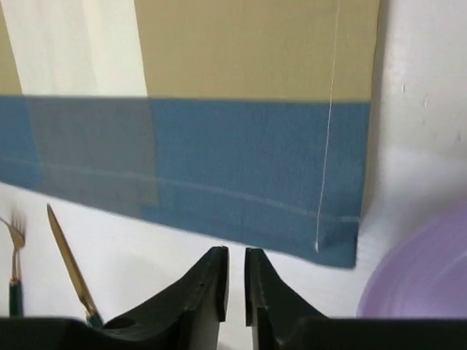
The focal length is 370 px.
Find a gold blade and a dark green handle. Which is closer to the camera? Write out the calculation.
Gold blade: pixel (76, 276), depth ≈ 35.8 cm
Dark green handle: pixel (15, 293), depth ≈ 43.1 cm
Depths: 35.8 < 43.1
Closer to the camera: gold blade
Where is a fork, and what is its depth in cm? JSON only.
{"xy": [15, 227], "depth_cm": 39.0}
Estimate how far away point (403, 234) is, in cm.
19.3
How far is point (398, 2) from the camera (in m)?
0.158
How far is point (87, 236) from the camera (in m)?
0.332
